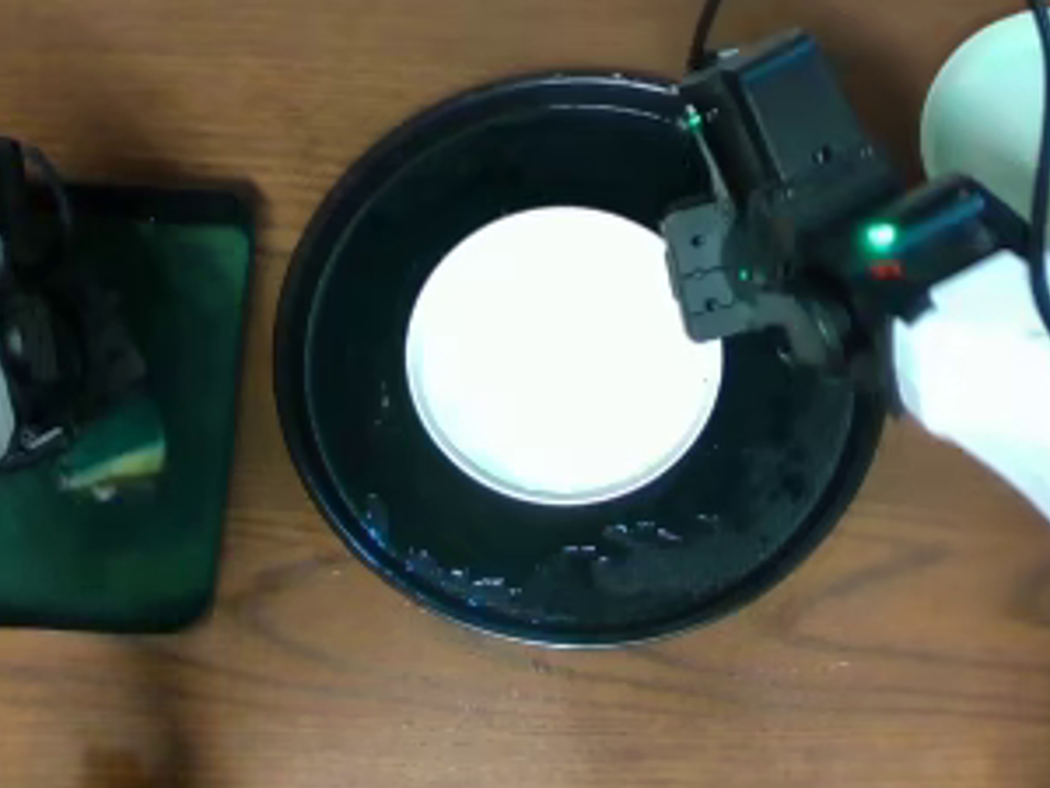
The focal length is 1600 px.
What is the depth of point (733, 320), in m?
0.77
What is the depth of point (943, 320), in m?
0.56
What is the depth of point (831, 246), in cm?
59.8
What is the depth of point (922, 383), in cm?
57.3
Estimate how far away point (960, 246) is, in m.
0.58
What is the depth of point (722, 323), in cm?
76.9
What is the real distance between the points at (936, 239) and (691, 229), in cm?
19.1
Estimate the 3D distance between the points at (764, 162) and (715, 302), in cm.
12.9
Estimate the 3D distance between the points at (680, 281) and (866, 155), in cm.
14.4
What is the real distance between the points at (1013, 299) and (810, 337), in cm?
8.1
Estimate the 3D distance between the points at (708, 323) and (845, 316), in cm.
17.6
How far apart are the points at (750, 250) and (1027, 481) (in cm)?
20.6
